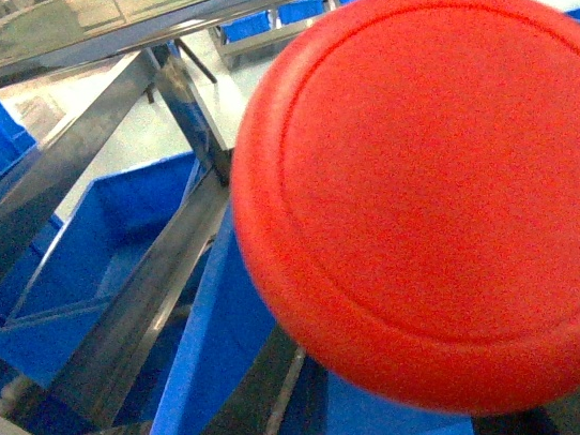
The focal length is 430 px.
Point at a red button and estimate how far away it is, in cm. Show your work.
Pixel: (458, 190)
Opposite edges: (383, 395), (533, 1)
Size in the image = sqrt((533 - 383)**2 + (395 - 1)**2) = 422 px
Real size ~ 6.6 cm
Depth = focal length * real size / size in the image = 430 * 6.6 / 422 = 6.7 cm
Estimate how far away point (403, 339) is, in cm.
6.1
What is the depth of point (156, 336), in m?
0.62
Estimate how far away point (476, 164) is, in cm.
6.7
